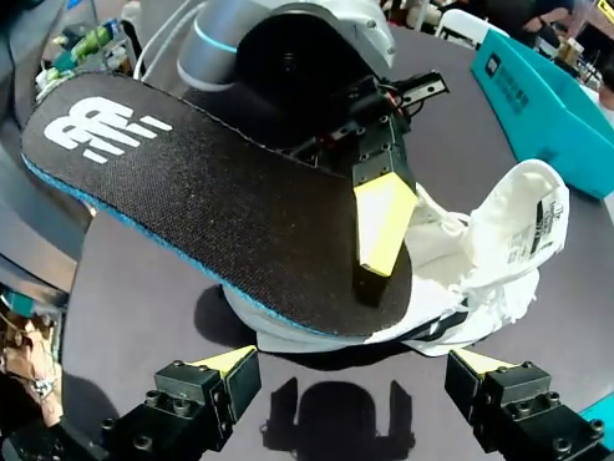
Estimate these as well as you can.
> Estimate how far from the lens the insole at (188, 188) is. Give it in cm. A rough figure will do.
7 centimeters.
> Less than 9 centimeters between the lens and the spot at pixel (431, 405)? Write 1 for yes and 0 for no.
0
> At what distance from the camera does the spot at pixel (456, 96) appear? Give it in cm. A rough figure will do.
41 centimeters.
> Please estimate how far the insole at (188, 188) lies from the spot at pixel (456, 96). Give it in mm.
529 millimeters.
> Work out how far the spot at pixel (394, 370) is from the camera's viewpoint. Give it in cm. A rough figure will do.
20 centimeters.
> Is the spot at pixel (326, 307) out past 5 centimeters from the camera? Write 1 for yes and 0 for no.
1
